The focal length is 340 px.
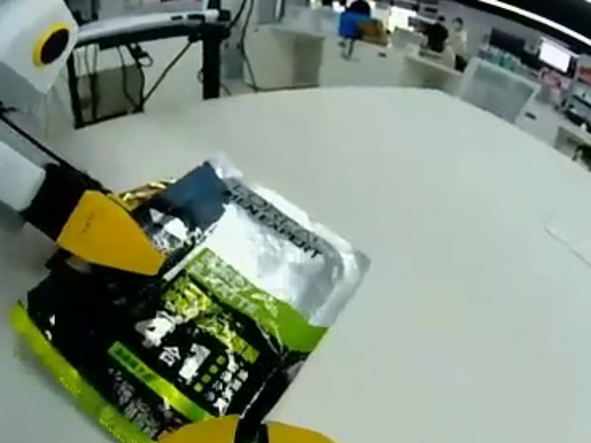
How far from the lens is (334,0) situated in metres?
4.28

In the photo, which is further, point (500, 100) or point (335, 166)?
point (500, 100)

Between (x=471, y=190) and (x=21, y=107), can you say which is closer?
(x=21, y=107)

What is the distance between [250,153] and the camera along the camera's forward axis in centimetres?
31.4

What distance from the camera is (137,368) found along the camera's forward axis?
0.387 feet

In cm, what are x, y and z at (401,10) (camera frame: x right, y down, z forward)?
(160.1, -307.7, 408.7)

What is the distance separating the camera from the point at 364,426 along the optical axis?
0.12 meters

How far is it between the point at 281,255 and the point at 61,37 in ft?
0.58

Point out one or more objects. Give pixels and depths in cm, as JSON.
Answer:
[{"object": "green-and-silver pouch", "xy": [203, 305], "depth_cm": 14.7}]

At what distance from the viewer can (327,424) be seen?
115 millimetres

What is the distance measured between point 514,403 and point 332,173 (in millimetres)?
228

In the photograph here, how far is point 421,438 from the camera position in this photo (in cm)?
11.1

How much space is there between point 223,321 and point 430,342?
0.341 feet

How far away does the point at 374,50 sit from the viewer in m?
2.26

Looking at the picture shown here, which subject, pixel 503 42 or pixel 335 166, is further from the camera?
pixel 503 42

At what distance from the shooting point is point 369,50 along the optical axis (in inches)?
90.10

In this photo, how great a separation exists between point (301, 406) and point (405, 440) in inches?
1.79

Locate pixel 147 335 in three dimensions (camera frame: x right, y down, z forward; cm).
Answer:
(-6.3, 4.8, 12.9)
